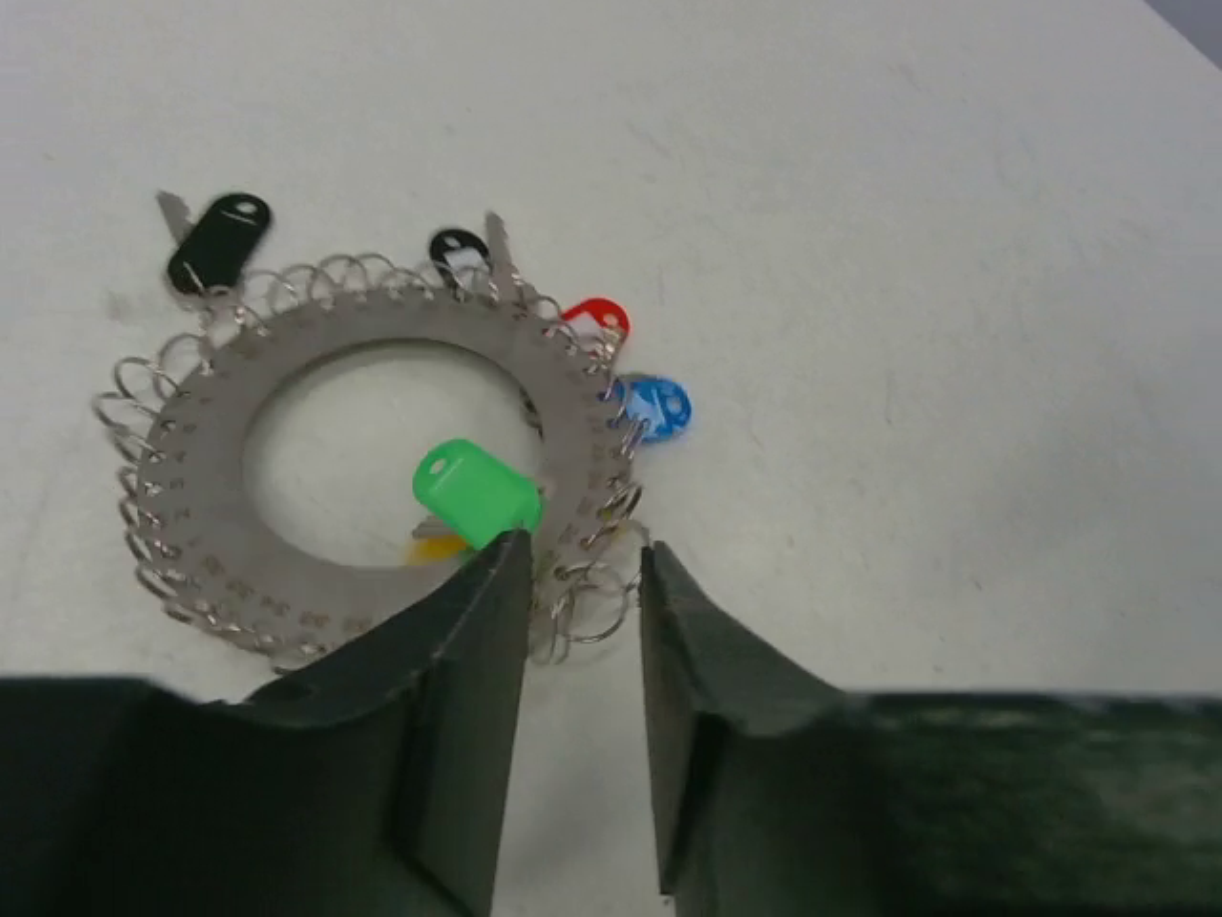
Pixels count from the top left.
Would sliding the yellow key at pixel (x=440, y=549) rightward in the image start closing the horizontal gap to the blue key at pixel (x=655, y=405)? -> Yes.
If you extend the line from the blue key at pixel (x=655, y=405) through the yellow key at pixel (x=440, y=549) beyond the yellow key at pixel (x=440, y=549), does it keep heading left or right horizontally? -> Left.
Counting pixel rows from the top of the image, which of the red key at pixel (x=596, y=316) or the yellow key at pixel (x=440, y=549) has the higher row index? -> The yellow key.
